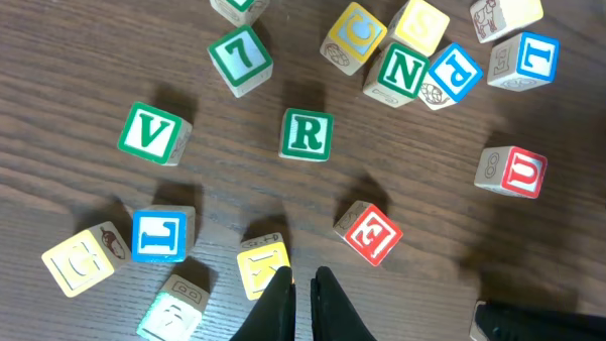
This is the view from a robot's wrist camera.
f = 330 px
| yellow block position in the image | x=263, y=265 |
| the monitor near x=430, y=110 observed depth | no monitor visible |
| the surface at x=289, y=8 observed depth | 23 cm |
